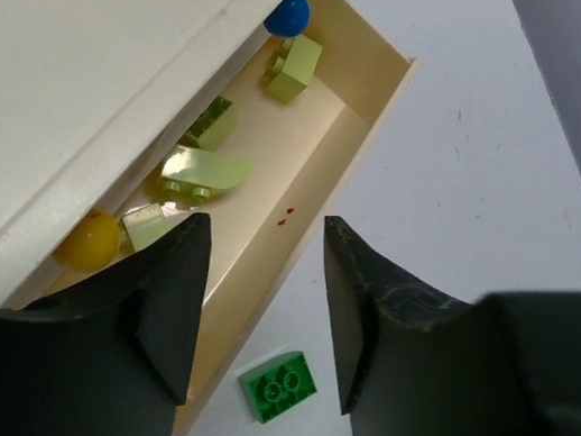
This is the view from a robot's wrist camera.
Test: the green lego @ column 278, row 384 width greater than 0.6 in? Yep
